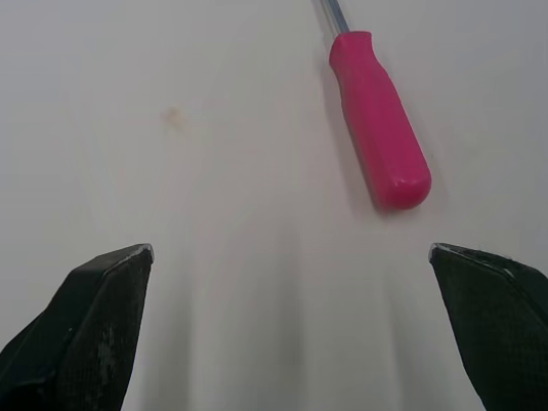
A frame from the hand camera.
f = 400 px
In terms of depth, which comes first from the camera: the spot at pixel 251,374 or the spot at pixel 405,151? Answer: the spot at pixel 251,374
Compute the depth of the spot at pixel 349,323 in camera coordinates. A rough figure will do. Answer: around 146 mm
What depth does the camera see the screwdriver at 378,141 at? A rough figure will do. Answer: around 166 mm
How far away from the viewer does the spot at pixel 453,156 sit? A rough figure will do. Answer: around 182 mm
So how far away from us is the spot at pixel 327,49 in this picture? A rough figure will do. Answer: around 205 mm
